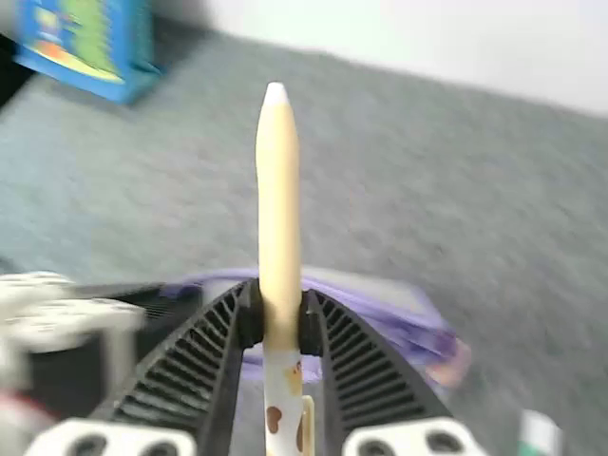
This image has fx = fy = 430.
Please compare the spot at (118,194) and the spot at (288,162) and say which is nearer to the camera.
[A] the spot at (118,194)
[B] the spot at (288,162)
[B] the spot at (288,162)

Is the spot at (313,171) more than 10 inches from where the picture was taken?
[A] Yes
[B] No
[A] Yes

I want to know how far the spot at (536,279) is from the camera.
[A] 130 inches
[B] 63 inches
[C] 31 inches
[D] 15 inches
[D] 15 inches

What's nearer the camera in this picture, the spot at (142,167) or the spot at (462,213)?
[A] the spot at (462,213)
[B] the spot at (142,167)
[A] the spot at (462,213)

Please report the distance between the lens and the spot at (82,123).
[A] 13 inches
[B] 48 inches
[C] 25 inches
[C] 25 inches

